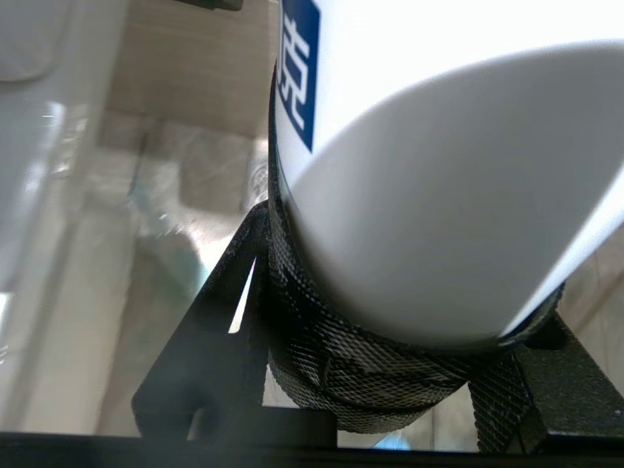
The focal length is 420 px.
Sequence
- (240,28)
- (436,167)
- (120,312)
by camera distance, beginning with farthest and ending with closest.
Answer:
(120,312) → (240,28) → (436,167)

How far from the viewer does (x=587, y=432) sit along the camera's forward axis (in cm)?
6.5

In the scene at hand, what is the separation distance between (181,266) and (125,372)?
15.3 centimetres

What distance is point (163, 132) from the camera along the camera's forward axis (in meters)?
0.641

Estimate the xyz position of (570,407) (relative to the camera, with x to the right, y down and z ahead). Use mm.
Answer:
(44, 29, 69)

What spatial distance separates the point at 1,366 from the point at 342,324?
0.176m

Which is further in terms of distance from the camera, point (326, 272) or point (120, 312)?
point (120, 312)

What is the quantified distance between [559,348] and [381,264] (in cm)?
4.6

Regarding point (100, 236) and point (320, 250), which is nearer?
point (320, 250)

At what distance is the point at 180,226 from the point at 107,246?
119 millimetres

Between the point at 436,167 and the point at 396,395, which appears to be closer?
the point at 436,167

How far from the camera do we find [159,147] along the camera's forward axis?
0.631 m

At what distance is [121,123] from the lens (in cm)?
63.0

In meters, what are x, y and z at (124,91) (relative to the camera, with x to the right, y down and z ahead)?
(-0.256, -0.194, 0.574)

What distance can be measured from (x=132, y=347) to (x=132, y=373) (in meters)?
0.033

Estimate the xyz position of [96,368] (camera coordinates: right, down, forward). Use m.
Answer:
(-0.258, 0.160, 0.502)

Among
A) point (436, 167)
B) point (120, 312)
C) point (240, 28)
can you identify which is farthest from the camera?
point (120, 312)

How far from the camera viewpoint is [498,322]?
0.068 meters

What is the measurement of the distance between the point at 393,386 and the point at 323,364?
0.048 feet

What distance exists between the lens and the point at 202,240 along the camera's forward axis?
1.995 feet

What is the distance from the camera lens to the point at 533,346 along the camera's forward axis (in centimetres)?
8.1

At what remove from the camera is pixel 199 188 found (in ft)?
2.068
